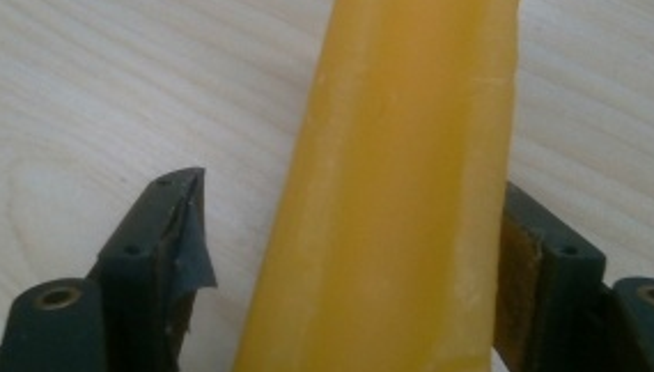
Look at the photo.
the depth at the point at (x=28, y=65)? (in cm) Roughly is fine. 15 centimetres.
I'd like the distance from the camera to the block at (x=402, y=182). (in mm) 87 millimetres.
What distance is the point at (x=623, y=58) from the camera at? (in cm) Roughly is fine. 17 centimetres.
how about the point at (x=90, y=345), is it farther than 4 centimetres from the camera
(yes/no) Yes.
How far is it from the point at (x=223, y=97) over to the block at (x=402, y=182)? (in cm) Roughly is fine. 8 centimetres.
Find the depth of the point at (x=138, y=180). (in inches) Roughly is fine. 5 inches.
